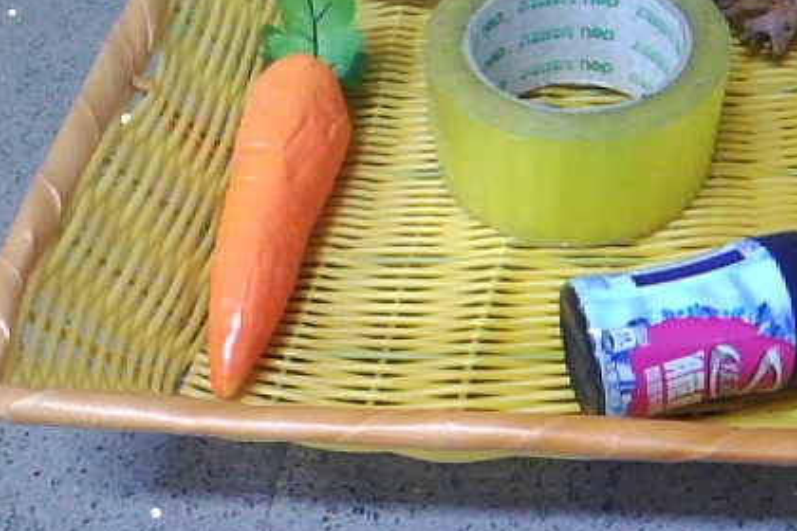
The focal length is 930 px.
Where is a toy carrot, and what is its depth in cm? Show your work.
Location: (295, 126)
Endpoints: (232, 166), (330, 191)
Size in pixels = √((330 − 232)² + (191 − 166)²) = 101 px
Actual size ≈ 3.5 cm
Distance from the camera = focal length × actual size ÷ size in pixels = 930 × 3.5 ÷ 101 = 32.2 cm
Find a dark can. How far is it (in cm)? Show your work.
Location: (739, 319)
Endpoints: (691, 259), (718, 398)
Size in pixels = √((718 − 691)² + (398 − 259)²) = 142 px
Actual size ≈ 4.3 cm
Distance from the camera = focal length × actual size ÷ size in pixels = 930 × 4.3 ÷ 142 = 28.2 cm
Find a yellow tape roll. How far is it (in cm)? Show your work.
Location: (549, 173)
Endpoints: (429, 104), (720, 104)
Size in pixels = 720 − 429 = 291 px
Actual size ≈ 10.2 cm
Distance from the camera = focal length × actual size ÷ size in pixels = 930 × 10.2 ÷ 291 = 32.6 cm
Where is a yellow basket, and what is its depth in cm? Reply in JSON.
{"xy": [418, 347], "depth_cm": 32.8}
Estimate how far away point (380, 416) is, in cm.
24.1
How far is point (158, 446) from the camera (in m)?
0.318
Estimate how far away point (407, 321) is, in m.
0.336
